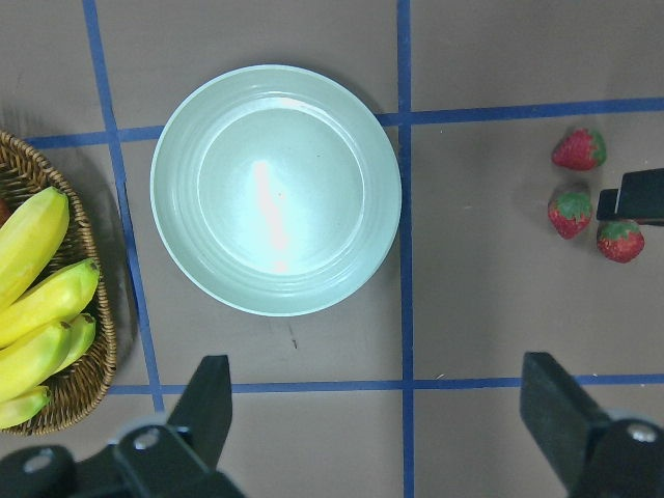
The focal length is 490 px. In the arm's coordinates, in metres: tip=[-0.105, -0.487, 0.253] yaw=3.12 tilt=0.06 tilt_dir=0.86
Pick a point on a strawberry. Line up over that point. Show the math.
Strawberry: at (582, 149)
Going straight down, the gripper lands at: (372, 222)
Error right in the picture ≈ 0.157 m
Error up in the picture ≈ 0.054 m
Picture right, in the arm's axes = (cos(yaw), sin(yaw)) = (cos(3.12), sin(3.12)) = (-1.000, 0.022)
Picture up, in the arm's axes = (-sin(yaw), cos(yaw)) = (-0.022, -1.000)
Move = error right · picture right + error up · picture up = 0.157 · (-1.000, 0.022) + 0.054 · (-0.022, -1.000) = (-0.158, -0.051) m
Target = tip + move = (-0.105, -0.487) + (-0.158, -0.051) = (-0.263, -0.538) m
Distance to move = √((-0.158)² + (-0.051)²) = 0.166 m
Lined up already (within 0.02 m)? 0.166 ≥ 0.02, so no
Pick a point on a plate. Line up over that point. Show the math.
Plate: at (275, 184)
Going straight down, the gripper lands at: (372, 222)
Error right in the picture ≈ -0.078 m
Error up in the picture ≈ 0.030 m
Picture right, in the arm's axes = (cos(yaw), sin(yaw)) = (cos(3.12), sin(3.12)) = (-1.000, 0.022)
Picture up, in the arm's axes = (-sin(yaw), cos(yaw)) = (-0.022, -1.000)
Move = error right · picture right + error up · picture up = -0.078 · (-1.000, 0.022) + 0.030 · (-0.022, -1.000) = (0.077, -0.032) m
Target = tip + move = (-0.105, -0.487) + (0.077, -0.032) = (-0.028, -0.519) m
Distance to move = √(0.077² + (-0.032)²) = 0.083 m
Lined up already (within 0.02 m)? 0.083 ≥ 0.02, so no
